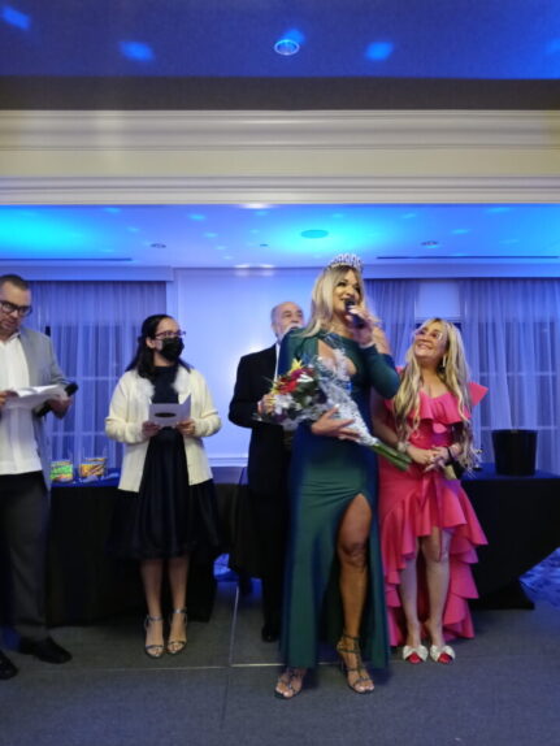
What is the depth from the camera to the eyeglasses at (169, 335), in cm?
290.0
